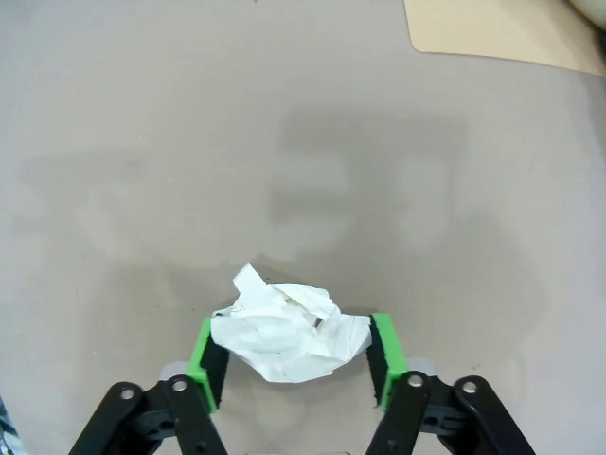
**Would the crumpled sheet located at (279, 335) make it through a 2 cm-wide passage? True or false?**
False

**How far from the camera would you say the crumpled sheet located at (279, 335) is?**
It's about 12.1 cm away.

